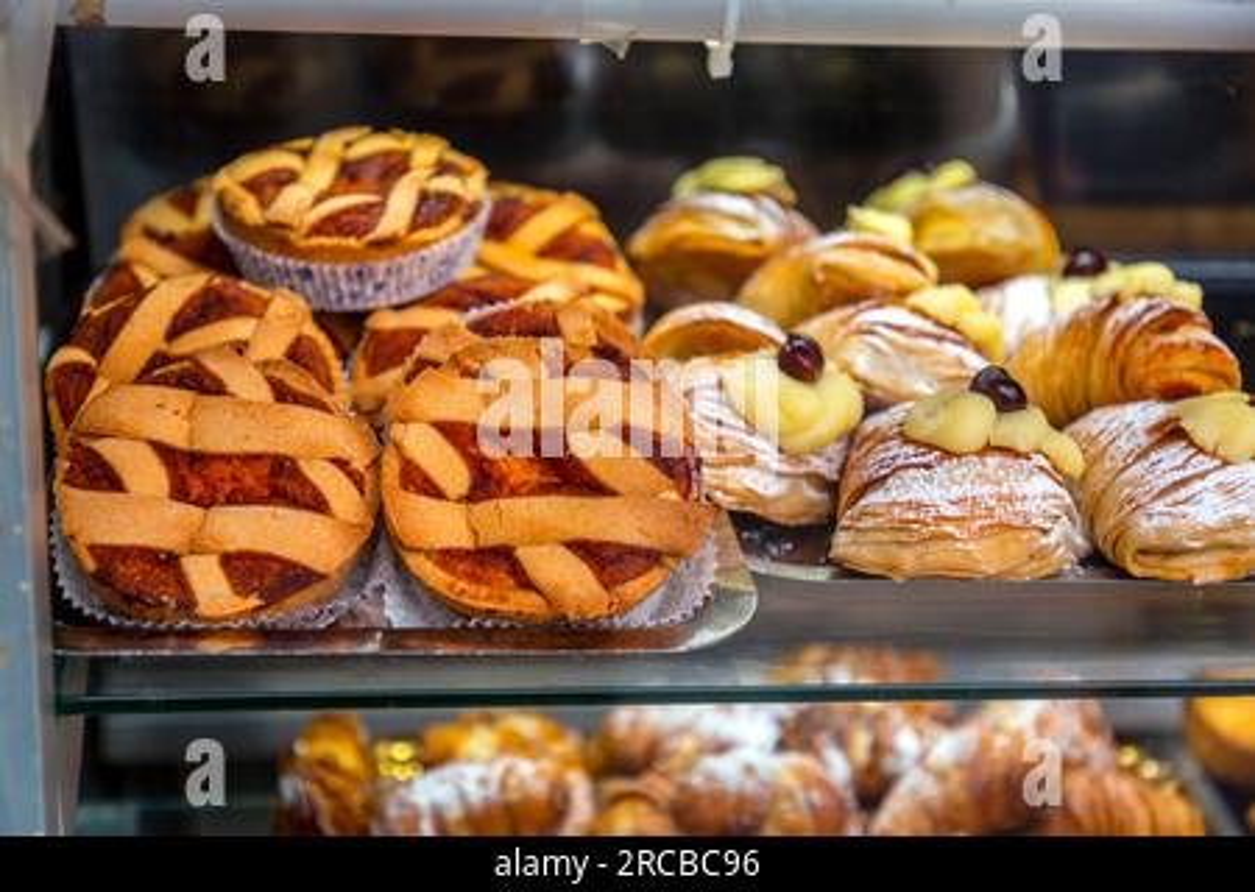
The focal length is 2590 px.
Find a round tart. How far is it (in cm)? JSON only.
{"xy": [539, 483], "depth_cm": 80.0}
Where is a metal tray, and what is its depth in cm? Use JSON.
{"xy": [411, 639], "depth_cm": 79.3}
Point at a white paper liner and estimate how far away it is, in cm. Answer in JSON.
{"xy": [640, 617], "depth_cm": 80.3}
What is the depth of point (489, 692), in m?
0.78
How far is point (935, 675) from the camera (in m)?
0.79
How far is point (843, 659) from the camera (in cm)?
79.7
